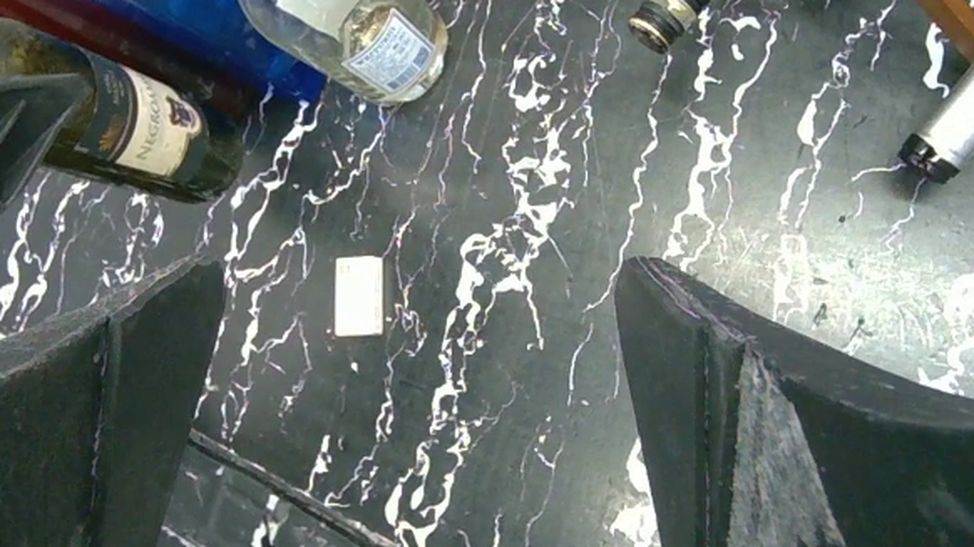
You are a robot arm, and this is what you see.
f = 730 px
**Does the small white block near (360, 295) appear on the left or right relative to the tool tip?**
Left.

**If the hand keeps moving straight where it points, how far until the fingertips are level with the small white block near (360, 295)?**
Approx. 0.192 m.

